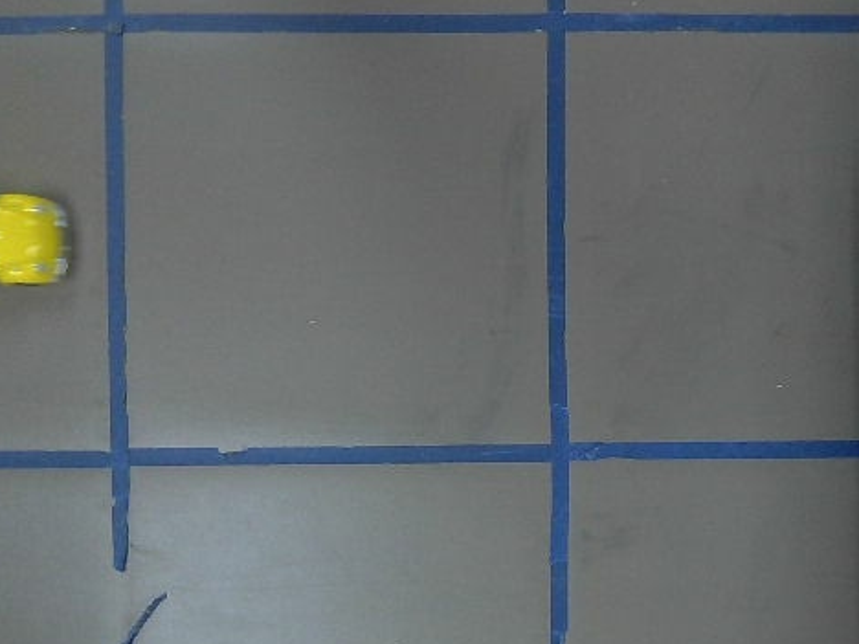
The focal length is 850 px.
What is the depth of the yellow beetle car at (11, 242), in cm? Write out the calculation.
Real size ~ 4.7 cm
Edges: (11, 195), (11, 283)
Size in pixels = 283 - 195 = 88 px
Distance = focal length * real size / size in pixels = 850 * 4.7 / 88 = 45.4 cm
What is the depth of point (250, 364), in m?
0.48
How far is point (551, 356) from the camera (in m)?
0.48
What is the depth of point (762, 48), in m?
0.48
